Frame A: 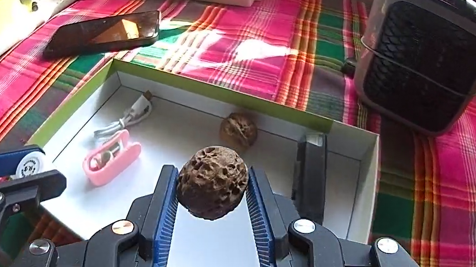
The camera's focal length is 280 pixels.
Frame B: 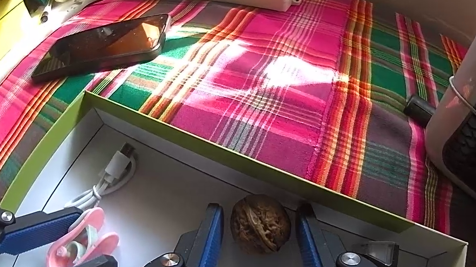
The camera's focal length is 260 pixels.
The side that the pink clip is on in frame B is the left.
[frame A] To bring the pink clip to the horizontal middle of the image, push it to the right.
